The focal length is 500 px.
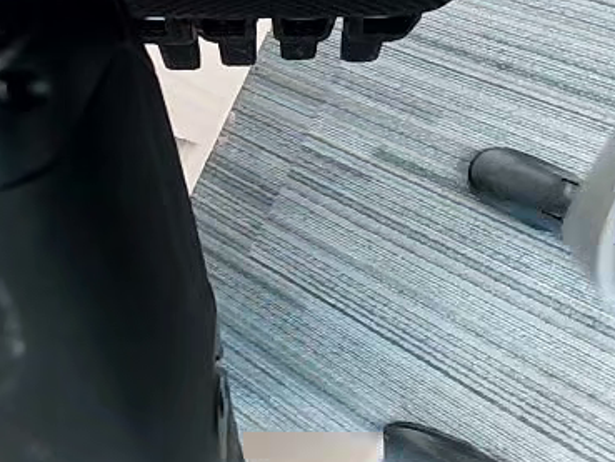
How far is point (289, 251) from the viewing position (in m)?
0.653

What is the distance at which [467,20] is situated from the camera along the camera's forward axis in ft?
1.910

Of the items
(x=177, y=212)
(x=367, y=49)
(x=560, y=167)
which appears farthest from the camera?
(x=560, y=167)

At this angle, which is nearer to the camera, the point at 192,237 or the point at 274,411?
the point at 192,237

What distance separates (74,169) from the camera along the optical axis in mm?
46

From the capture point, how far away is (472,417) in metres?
0.585

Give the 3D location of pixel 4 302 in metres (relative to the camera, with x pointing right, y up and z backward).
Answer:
(-0.029, -0.007, -0.048)

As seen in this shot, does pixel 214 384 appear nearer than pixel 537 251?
Yes

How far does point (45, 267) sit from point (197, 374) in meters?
0.028

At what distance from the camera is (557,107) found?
1.820ft

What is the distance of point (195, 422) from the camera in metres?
0.070

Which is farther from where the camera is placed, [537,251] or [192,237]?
[537,251]

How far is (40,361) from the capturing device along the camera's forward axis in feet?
0.173

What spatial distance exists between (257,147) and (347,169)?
0.423ft

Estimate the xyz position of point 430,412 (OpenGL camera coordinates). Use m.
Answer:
(0.136, -0.200, -0.599)

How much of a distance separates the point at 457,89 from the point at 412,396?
1.171ft

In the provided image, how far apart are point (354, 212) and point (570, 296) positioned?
24.5 cm

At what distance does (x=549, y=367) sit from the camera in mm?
561

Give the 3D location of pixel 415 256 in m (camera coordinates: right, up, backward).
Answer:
(0.125, -0.027, -0.603)

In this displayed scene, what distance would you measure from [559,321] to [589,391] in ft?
0.235

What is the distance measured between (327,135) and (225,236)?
7.60 inches

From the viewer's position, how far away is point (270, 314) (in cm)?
66.0

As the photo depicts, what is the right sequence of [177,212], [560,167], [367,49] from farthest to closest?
[560,167] > [367,49] > [177,212]
